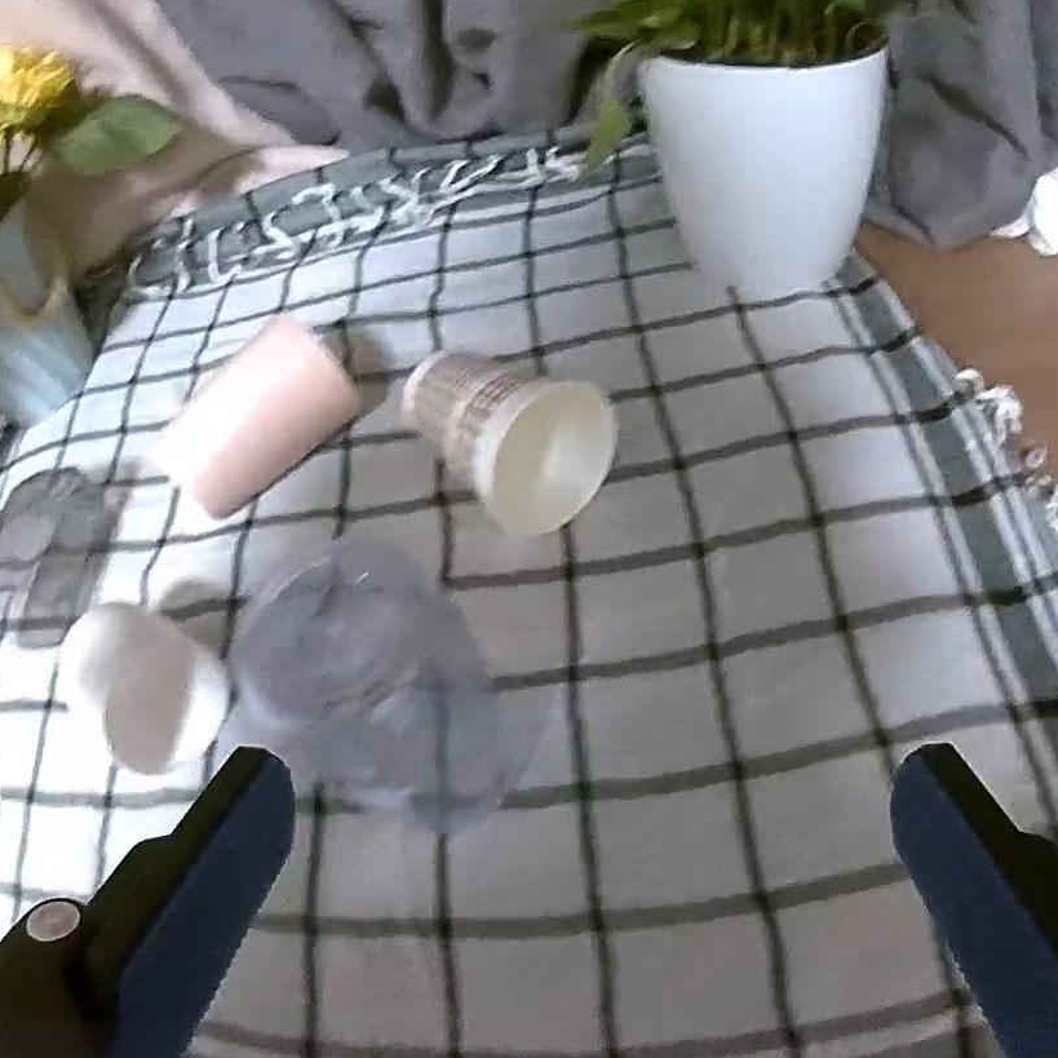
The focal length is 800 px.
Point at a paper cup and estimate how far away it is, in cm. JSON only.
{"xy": [532, 446], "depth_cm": 35.2}
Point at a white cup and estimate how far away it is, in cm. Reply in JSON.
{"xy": [138, 680], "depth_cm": 29.5}
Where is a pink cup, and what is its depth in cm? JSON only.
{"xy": [282, 394], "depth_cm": 39.5}
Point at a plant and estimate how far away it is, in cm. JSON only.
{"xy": [734, 9], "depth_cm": 36.1}
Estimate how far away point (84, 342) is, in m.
0.538
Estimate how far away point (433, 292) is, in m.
0.517
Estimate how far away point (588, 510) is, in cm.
38.6
